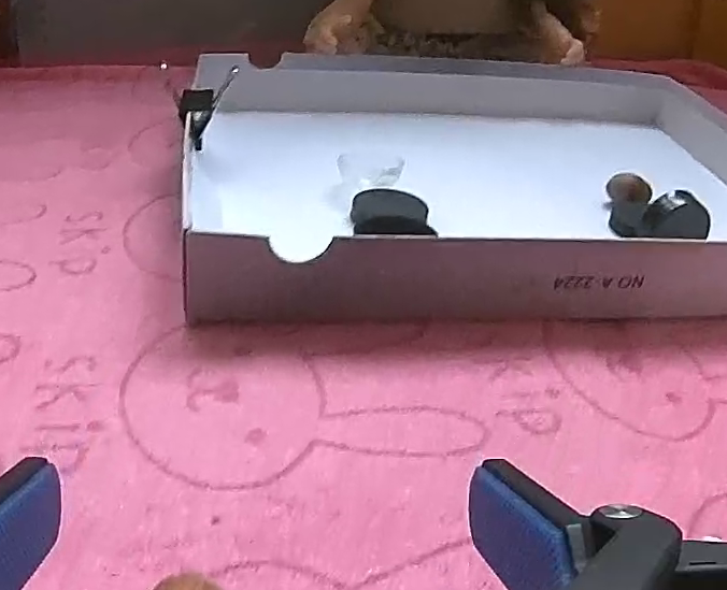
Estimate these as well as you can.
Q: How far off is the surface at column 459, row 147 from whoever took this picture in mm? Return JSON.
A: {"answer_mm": 434}
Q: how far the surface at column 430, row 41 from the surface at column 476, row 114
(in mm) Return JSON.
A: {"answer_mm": 78}
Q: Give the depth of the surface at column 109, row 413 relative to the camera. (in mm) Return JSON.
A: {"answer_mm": 232}
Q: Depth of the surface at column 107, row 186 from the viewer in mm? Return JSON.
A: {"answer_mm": 364}
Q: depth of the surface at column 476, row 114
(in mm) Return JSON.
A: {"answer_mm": 481}
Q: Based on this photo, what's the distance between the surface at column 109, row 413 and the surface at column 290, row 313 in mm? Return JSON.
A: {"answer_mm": 73}
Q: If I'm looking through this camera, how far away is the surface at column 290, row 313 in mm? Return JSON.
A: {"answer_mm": 274}
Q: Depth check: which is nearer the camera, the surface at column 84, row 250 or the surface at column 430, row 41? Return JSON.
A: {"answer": "surface at column 84, row 250"}
